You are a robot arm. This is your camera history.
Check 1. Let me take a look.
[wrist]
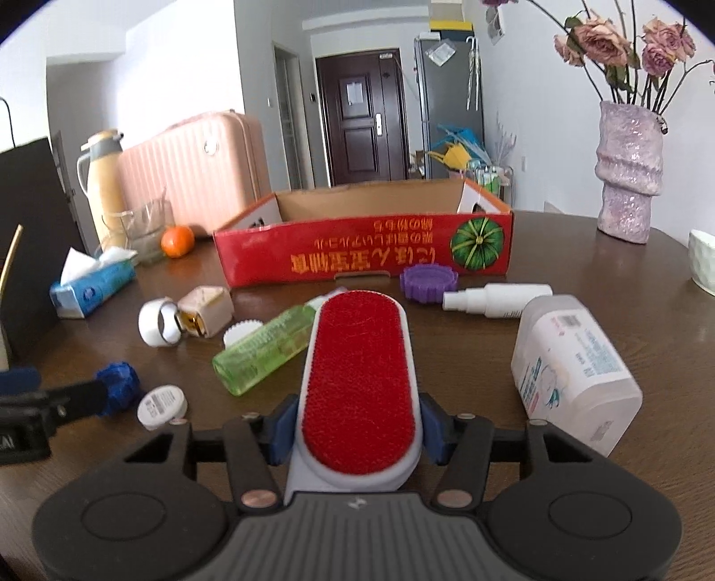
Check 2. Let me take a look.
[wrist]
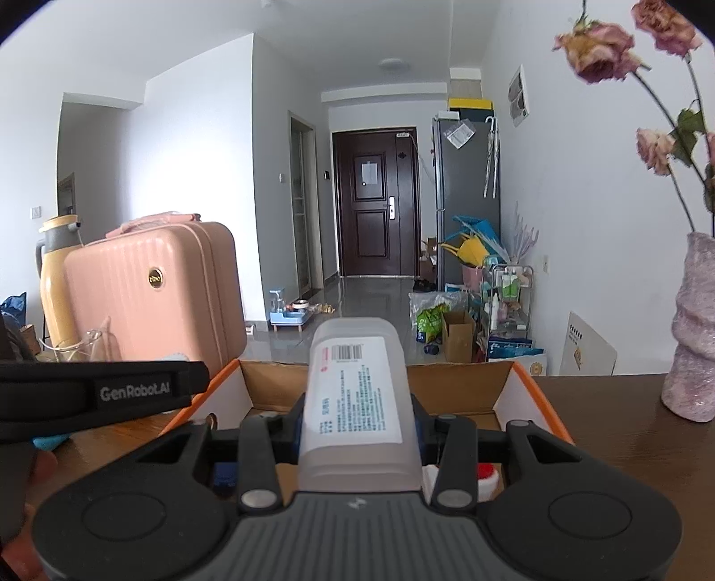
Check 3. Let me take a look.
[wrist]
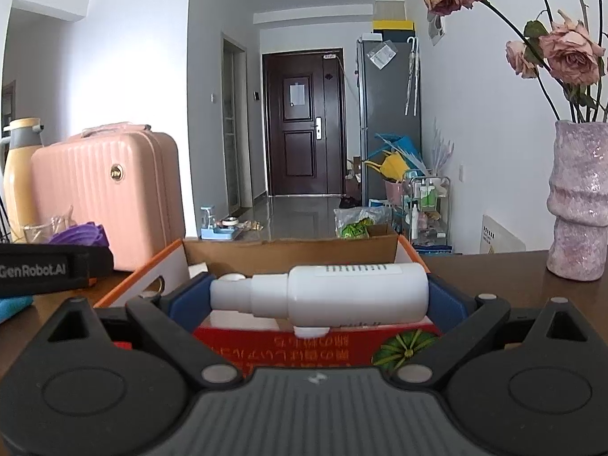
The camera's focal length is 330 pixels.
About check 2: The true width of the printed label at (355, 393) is 2.8 centimetres.
